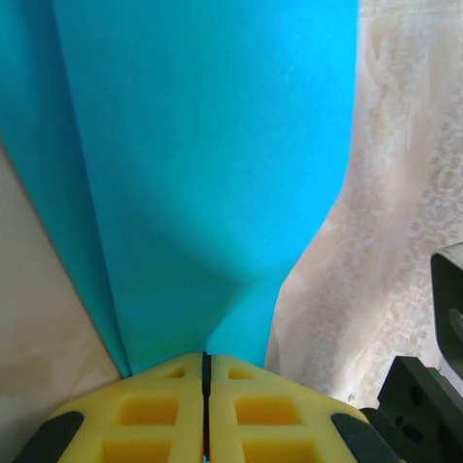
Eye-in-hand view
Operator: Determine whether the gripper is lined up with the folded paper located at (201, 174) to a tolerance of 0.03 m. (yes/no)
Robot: no
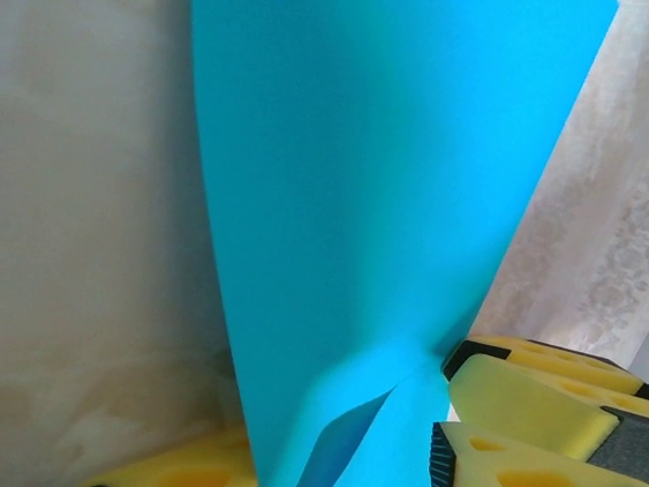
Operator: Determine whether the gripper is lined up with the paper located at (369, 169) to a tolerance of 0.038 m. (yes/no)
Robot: no
